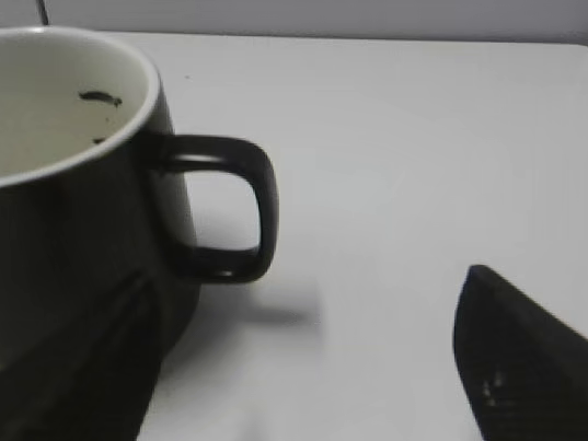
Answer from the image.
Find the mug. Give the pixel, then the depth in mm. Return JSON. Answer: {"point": [54, 234], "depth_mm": 127}
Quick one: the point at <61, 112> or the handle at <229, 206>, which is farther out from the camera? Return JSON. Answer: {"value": "handle at <229, 206>"}
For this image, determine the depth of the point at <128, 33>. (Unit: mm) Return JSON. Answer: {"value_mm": 359}
